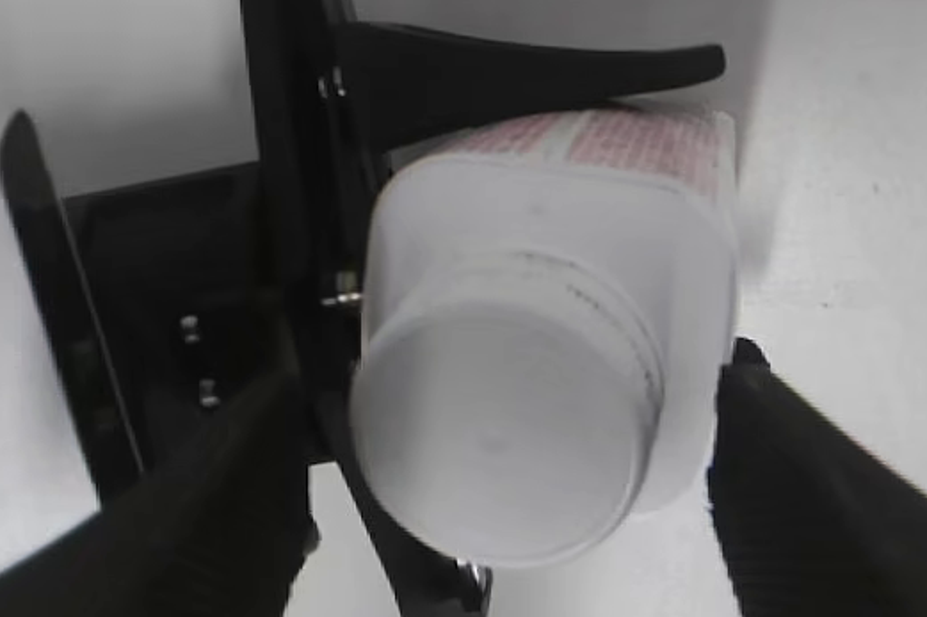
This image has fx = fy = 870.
In the wrist image, what vertical offset does the cap at (507, 427) have from the end effector's pointing axis, in meters?

0.011 m up

